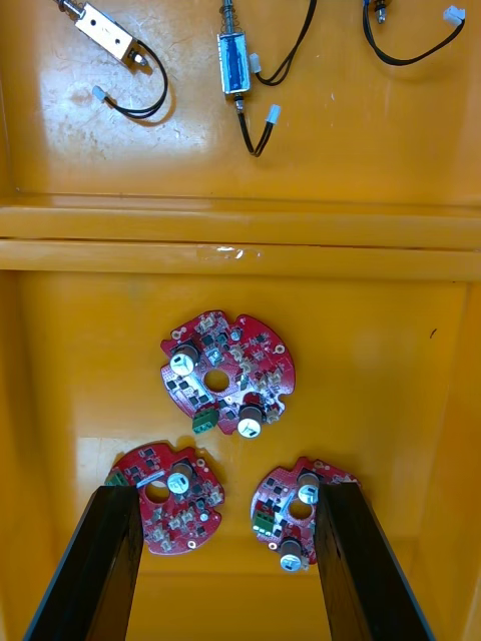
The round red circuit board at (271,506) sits 30.4 cm from the camera.
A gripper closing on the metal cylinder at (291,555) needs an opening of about 1.6 cm.
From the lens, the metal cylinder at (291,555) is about 29.6 cm away.
